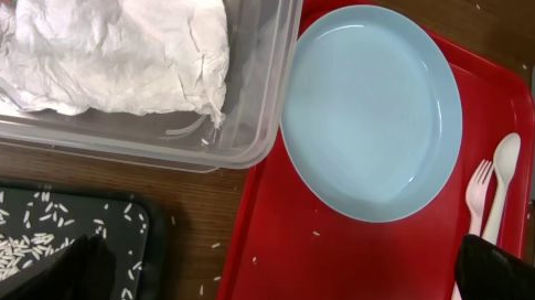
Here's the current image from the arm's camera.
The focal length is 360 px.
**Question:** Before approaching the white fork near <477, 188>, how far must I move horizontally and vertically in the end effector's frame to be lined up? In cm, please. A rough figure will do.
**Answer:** 19 to the right, 14 down

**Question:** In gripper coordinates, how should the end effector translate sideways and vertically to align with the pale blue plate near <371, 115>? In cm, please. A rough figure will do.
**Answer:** 8 to the right, 6 down

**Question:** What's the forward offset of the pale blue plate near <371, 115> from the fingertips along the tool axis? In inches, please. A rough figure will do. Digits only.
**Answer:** 9

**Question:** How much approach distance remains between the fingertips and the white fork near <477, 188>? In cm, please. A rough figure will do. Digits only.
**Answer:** 22

